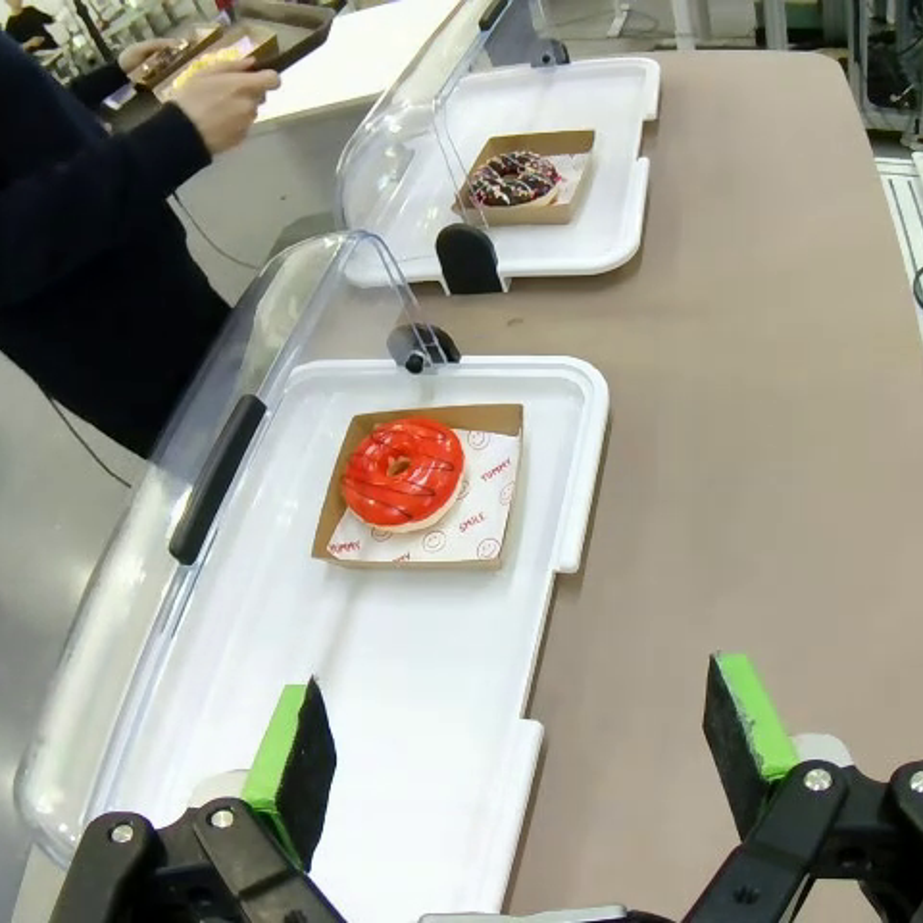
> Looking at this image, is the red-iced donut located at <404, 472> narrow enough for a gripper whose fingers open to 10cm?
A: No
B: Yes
B: Yes
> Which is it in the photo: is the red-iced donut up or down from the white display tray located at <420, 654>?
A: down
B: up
B: up
